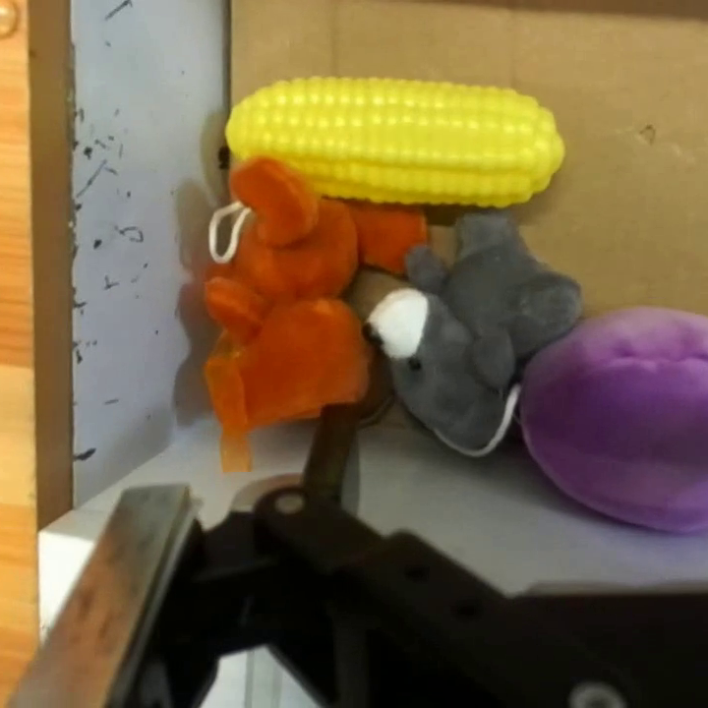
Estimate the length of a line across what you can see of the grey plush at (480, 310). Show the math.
Physical span ≈ 6.0 cm
Endpoints: (412, 414), (524, 243)
Span in the image = sqrt((524 - 412)^2 + (414 - 243)^2) = 204 px
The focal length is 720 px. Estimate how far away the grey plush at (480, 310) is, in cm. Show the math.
Depth = focal length * physical span / span in the image = 720 * 6.0 / 204 = 21.2 cm
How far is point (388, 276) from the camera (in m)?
0.232
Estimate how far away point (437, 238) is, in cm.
22.8
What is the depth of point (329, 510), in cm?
11.0
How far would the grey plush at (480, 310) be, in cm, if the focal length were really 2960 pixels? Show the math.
Depth = focal length * physical span / span in the image = 2960 * 6.0 / 204 = 87.1 cm
